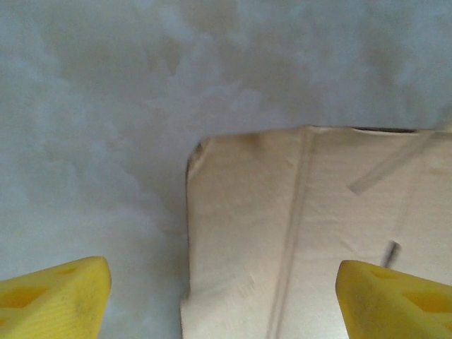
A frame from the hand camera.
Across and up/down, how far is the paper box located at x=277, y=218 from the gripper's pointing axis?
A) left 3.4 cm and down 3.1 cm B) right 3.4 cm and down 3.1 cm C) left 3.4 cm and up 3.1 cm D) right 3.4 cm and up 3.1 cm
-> B)
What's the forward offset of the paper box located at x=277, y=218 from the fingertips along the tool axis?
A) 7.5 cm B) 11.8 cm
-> A)
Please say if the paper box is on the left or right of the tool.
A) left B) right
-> B)
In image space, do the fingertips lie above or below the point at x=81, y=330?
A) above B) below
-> A)
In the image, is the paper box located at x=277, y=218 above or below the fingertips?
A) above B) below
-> A)
